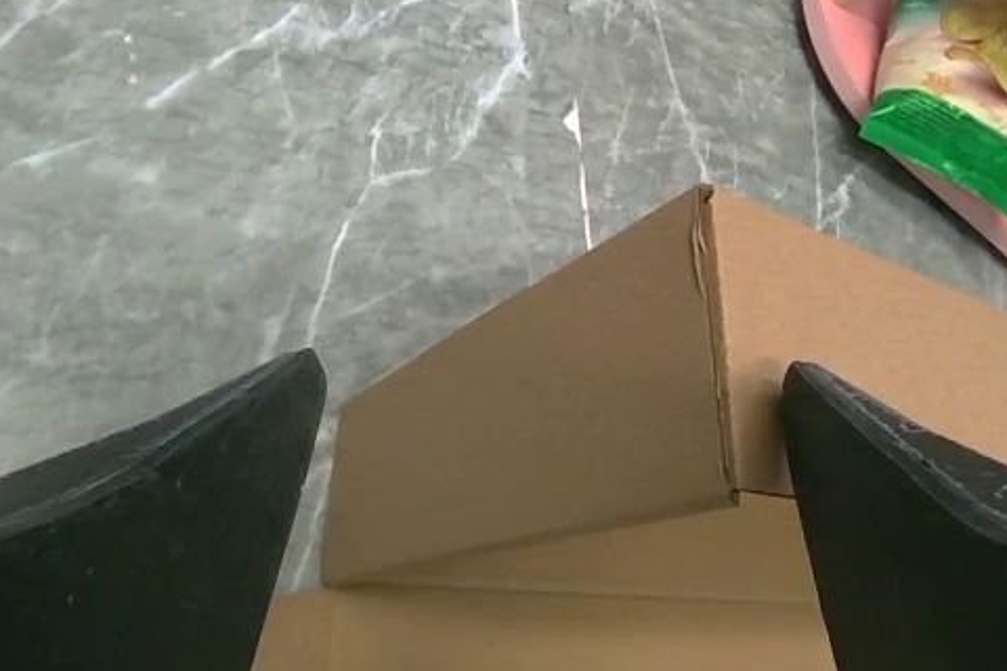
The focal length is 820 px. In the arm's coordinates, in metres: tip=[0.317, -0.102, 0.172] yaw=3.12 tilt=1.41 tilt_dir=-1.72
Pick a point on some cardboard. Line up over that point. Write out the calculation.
Cardboard: at (563, 518)
Spot straight below the gripper: (258, 514)
Error right in the picture ≈ 0.023 m
Error up in the picture ≈ -0.018 m
Picture right, in the arm's axes = (cos(yaw), sin(yaw)) = (cos(3.12), sin(3.12)) = (-1.000, 0.022)
Picture up, in the arm's axes = (-sin(yaw), cos(yaw)) = (-0.022, -1.000)
Move = error right × picture right + error up × picture up = 0.023 × (-1.000, 0.022) + (-0.018) × (-0.022, -1.000) = (-0.023, 0.019) m
New position = tip + move = (0.317, -0.102) + (-0.023, 0.019) = (0.294, -0.083) m
Length of the move = √((-0.023)² + 0.019²) = 0.030 m
Lined up before the move (within 0.02 m)? 0.030 ≥ 0.02, so no
